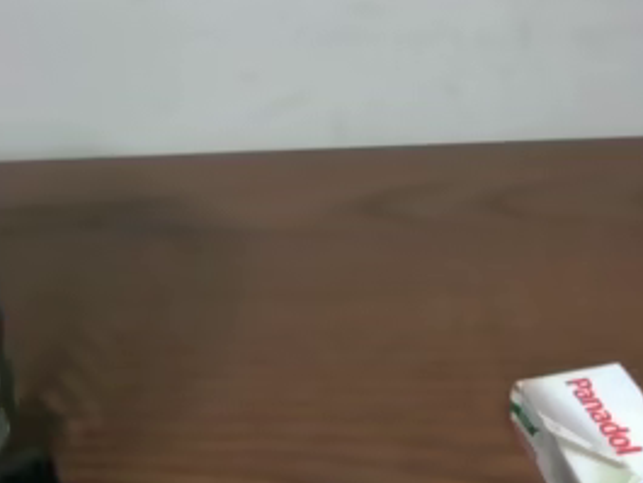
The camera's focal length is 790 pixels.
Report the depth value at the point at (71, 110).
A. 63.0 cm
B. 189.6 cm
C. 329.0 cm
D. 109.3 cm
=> A. 63.0 cm
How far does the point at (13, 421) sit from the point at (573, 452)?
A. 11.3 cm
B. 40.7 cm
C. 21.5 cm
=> C. 21.5 cm
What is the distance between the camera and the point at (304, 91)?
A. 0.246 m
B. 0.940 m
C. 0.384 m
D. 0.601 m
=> D. 0.601 m
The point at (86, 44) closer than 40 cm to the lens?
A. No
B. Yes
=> A. No
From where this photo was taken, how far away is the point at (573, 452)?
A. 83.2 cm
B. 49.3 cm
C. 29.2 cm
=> C. 29.2 cm
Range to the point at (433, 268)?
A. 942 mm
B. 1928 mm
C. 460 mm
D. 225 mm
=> C. 460 mm
